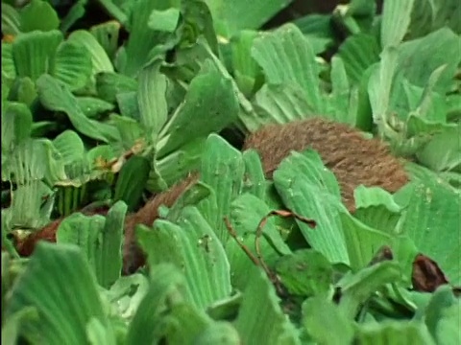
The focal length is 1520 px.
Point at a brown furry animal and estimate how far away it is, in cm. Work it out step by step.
Position in the image: (272, 152)
Endpoints: (36, 236), (381, 144)
Size in pixels = sqrt((381 - 36)^2 + (236 - 144)^2) = 357 px
True size: about 41.5 cm
Depth = focal length * true size / size in pixels = 1520 * 41.5 / 357 = 176.7 cm
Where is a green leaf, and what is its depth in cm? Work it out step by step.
Position in the image: (316, 208)
Endpoints: (292, 152), (340, 262)
Size in pixels = sqrt((340 - 292)^2 + (262 - 152)^2) = 120 px
True size: about 12.8 cm
Depth = focal length * true size / size in pixels = 1520 * 12.8 / 120 = 162.1 cm
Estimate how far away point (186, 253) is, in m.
1.478
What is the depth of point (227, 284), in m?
1.480
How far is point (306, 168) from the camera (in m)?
1.681
